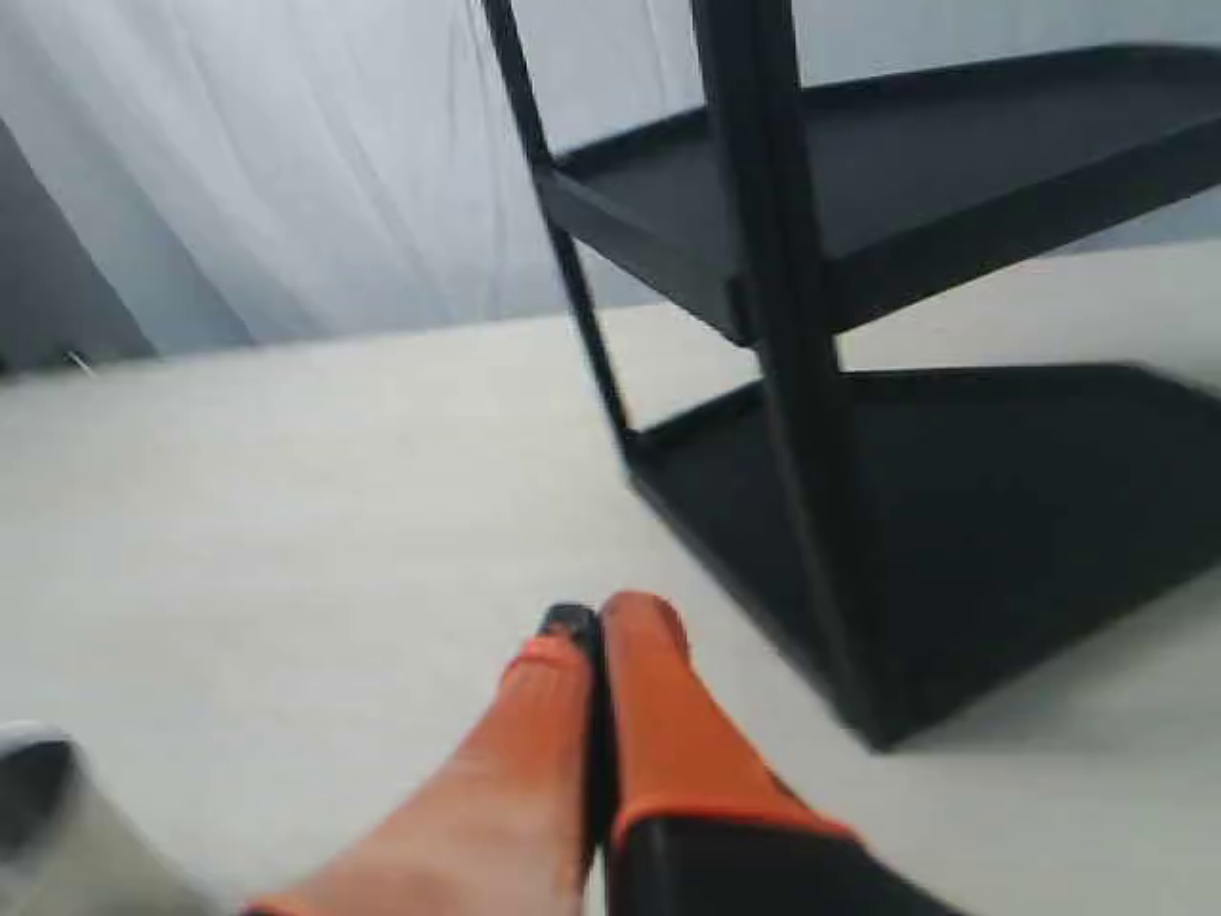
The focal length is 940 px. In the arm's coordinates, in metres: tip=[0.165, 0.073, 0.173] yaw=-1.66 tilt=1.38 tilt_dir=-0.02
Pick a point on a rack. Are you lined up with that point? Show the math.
Rack: at (840, 380)
Spot straight below the gripper: below the image
Gap right in the image ≈ 0.051 m
Gap up in the image ≈ 0.147 m
Image right, in the arm's axes = (cos(yaw), sin(yaw)) = (cos(-1.66), sin(-1.66)) = (-0.089, -0.996)
Image up, in the arm's axes = (-sin(yaw), cos(yaw)) = (0.996, -0.089)
Move = gap right × image right + gap up × image up = 0.051 × (-0.089, -0.996) + 0.147 × (0.996, -0.089) = (0.142, -0.064) m
New position = tip + move = (0.165, 0.073) + (0.142, -0.064) = (0.307, 0.009) m
Distance to move = √(0.142² + (-0.064)²) = 0.156 m
Lined up (within 0.02 m)? 0.156 ≥ 0.02, so no
